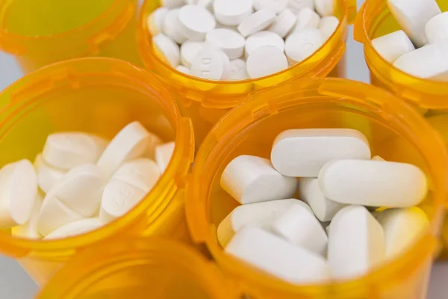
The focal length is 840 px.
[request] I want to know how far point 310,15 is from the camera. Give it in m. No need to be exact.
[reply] around 0.18 metres
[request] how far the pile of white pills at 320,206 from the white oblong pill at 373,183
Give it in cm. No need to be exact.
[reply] around 1 centimetre
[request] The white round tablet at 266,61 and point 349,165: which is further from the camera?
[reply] the white round tablet at 266,61
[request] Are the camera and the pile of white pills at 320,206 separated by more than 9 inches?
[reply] no
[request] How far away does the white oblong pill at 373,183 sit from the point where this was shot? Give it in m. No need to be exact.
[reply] around 0.14 metres
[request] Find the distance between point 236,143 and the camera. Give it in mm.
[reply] around 158 millimetres
